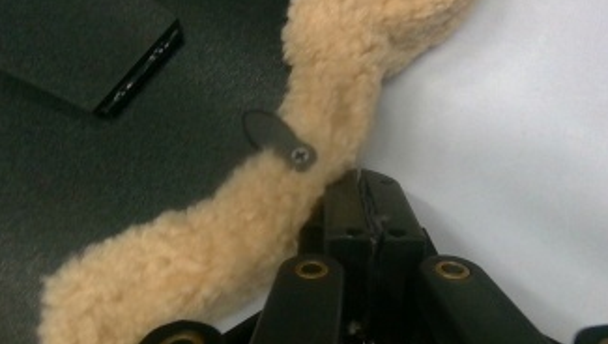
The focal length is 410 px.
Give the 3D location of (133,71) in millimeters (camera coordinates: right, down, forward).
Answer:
(-52, -31, 128)

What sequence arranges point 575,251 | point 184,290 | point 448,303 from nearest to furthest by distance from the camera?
1. point 448,303
2. point 184,290
3. point 575,251

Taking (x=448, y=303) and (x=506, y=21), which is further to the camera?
(x=506, y=21)

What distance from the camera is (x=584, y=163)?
0.425 feet

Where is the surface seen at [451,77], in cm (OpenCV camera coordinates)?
(5.1, -3.2, 13.9)

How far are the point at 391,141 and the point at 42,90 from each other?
0.367 ft

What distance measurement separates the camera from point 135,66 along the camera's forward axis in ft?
0.417

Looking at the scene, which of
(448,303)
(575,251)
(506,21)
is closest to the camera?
(448,303)

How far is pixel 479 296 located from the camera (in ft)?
0.205

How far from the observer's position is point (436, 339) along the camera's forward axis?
0.061 meters

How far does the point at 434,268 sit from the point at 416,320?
0.011 meters

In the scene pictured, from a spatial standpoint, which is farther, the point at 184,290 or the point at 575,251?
the point at 575,251

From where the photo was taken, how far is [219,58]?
0.427 ft

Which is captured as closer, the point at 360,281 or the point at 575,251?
the point at 360,281

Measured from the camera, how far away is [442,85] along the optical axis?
0.459ft

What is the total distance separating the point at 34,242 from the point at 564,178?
16.4 cm

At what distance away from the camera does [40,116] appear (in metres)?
0.128

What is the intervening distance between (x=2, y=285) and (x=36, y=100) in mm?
56

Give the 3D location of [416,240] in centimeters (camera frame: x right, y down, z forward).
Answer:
(2.1, 1.3, 7.5)

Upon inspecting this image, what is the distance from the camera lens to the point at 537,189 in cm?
12.9

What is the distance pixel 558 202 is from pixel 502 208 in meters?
0.018

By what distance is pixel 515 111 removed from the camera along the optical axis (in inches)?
5.34

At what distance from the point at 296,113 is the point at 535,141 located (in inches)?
3.19
